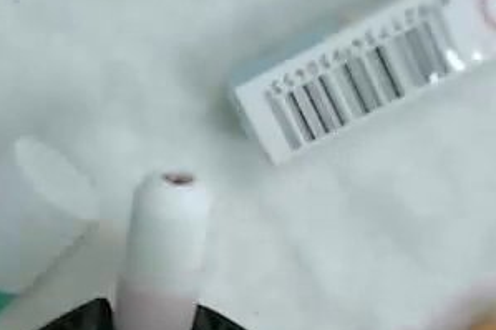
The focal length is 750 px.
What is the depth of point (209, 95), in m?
0.143
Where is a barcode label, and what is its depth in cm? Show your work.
Pixel: (316, 101)
Edge pixels: (276, 119), (450, 34)
Apparent size = sqrt((450 - 276)^2 + (119 - 34)^2) = 194 px
True size ≈ 3.2 cm
Distance = focal length * true size / apparent size = 750 * 3.2 / 194 = 12.4 cm
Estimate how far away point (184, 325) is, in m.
0.132
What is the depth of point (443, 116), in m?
0.141
